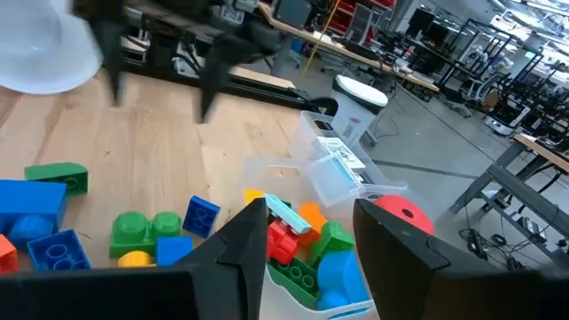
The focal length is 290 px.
Query: Pulling the green block seen at (68, 172) toward the side edge of the photo it's farthest from: right or left?
Result: Right.
Query: Were the photo printed and hung upside down on a wall, which of the green block seen at (68, 172) or the blue block seen at (56, 250) would be seen nearer the ceiling?
Result: The blue block.
